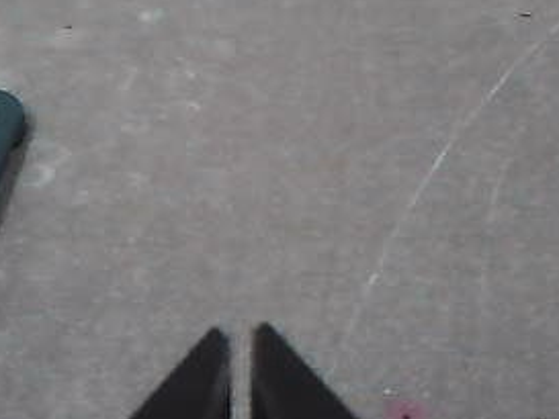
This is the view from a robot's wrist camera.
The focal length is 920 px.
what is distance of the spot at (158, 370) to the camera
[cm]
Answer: 27.3
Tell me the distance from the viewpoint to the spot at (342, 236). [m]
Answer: 0.322
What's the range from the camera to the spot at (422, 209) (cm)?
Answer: 33.5
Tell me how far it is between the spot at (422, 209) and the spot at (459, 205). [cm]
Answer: 1.3
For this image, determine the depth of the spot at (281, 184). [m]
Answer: 0.346
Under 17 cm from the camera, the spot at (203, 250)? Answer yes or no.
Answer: No.
